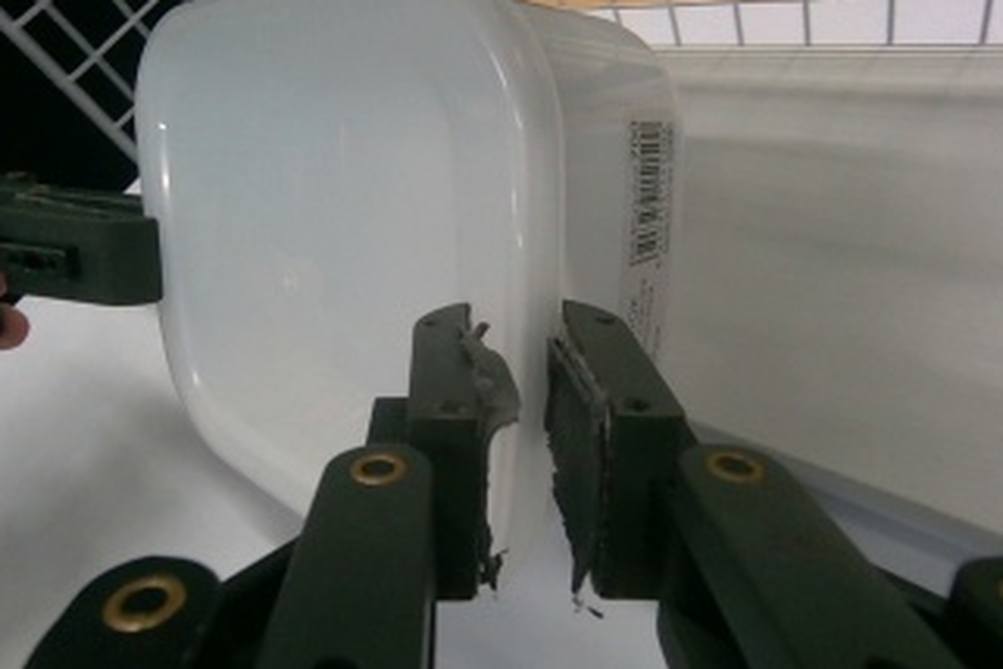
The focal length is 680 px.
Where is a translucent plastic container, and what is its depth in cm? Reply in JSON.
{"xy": [407, 132], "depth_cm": 11.7}
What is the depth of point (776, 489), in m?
0.07
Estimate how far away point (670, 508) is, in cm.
7.4
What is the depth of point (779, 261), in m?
0.20
